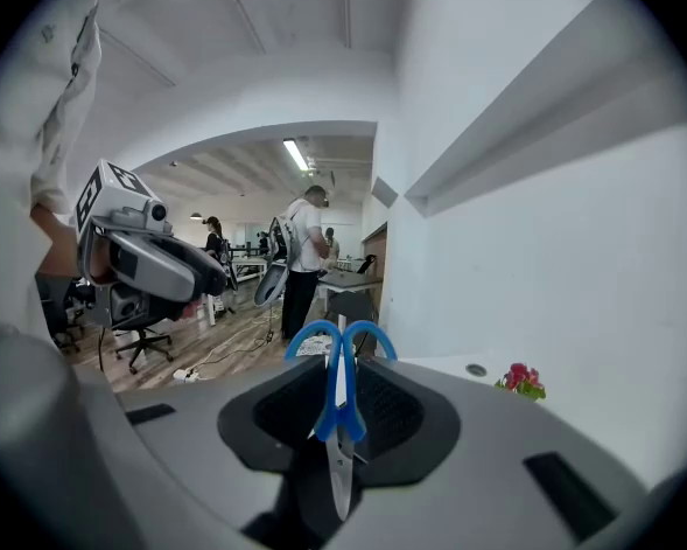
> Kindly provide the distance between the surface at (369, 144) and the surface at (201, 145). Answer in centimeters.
Approximately 248.6 cm.
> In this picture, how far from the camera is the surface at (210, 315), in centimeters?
Approximately 219.7 cm.
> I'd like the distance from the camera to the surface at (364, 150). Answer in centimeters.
Approximately 279.9 cm.
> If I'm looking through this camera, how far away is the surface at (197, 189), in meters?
Approximately 4.084 m.
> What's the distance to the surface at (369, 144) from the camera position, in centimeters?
Approximately 258.3 cm.
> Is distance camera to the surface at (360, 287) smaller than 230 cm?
Yes.
